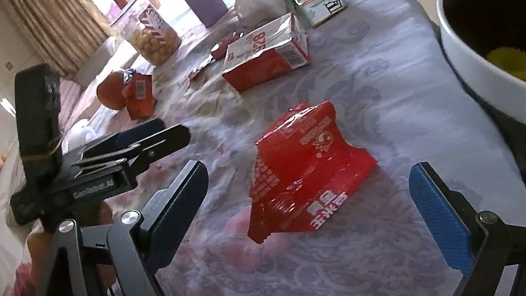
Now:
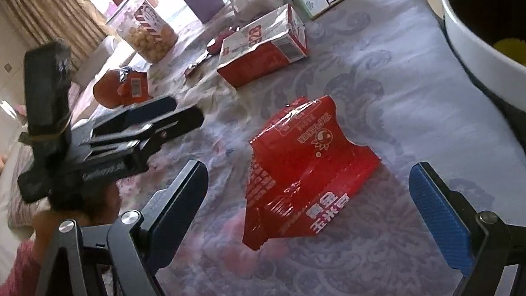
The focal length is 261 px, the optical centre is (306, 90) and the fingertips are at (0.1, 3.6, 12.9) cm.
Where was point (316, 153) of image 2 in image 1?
[317, 154]
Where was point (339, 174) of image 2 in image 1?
[338, 174]
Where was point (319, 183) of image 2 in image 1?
[319, 182]
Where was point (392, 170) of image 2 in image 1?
[388, 171]
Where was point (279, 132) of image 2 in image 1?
[283, 134]
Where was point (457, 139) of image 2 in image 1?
[449, 142]
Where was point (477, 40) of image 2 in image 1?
[469, 51]
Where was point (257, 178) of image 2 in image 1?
[262, 176]
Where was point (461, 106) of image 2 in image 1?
[453, 112]
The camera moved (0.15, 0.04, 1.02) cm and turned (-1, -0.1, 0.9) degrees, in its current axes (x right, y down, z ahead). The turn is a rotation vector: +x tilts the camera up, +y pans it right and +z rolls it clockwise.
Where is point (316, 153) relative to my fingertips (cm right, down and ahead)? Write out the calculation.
Match in image 1: (317, 154)
Lens distortion: small
Without the rotation = (317, 154) rotated by (1, 0.1, -0.9) degrees = (318, 149)
Disparity in y = 149 − 153 = -4 px, too small to triangulate
Depth by eye ≈ 11.9 cm
Right of the camera = (x − centre x) × depth ÷ focal length = (316 − 306) × 11.9 ÷ 261 = 0.5 cm
Down from the camera = (y − centre y) × depth ÷ focal length = (153 − 90) × 11.9 ÷ 261 = 2.9 cm
From the fingertips = (right, down, depth) − fingertips = (0.5, 2.9, 11.9) − (0.1, 3.6, 12.9) = (0.4, -0.7, -1.0) cm
If I closed now, would that point be between the fingertips? yes
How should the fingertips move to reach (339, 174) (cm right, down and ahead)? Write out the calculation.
Match in image 1: (338, 174)
Lens distortion: small
Without the rotation = (338, 174) rotated by (1, 0.1, -0.9) degrees = (340, 169)
Disparity in y = 169 − 174 = -5 px, too small to triangulate
Depth by eye ≈ 12.1 cm
Right of the camera ≈ 1.6 cm
Down from the camera ≈ 4.1 cm
From the fingertips = (right, down, depth) − fingertips = (1.6, 4.1, 12.1) − (0.1, 3.6, 12.9) = (1.5, 0.5, -0.8) cm
If I closed now, would that point be between the fingertips? yes
